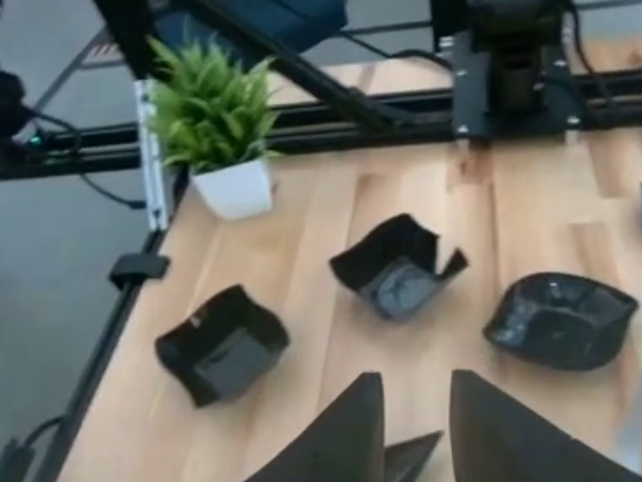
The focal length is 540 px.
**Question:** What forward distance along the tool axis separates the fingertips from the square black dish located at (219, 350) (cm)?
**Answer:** Around 27.4 cm

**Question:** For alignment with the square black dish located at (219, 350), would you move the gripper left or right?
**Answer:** Left

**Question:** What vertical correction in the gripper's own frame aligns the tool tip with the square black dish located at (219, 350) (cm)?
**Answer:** Down by 12.2 cm

